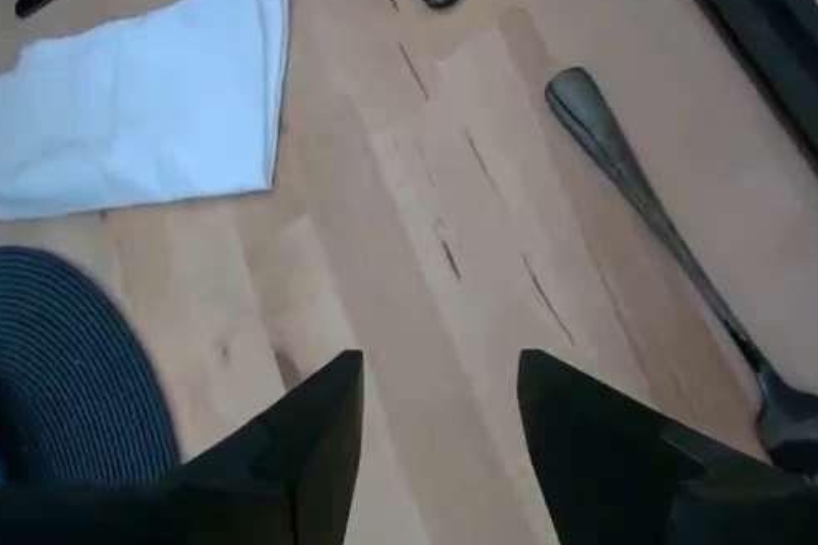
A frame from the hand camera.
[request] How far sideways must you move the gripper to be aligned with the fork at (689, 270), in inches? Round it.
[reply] right: 4 inches
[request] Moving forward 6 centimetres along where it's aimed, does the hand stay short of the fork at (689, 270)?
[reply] yep
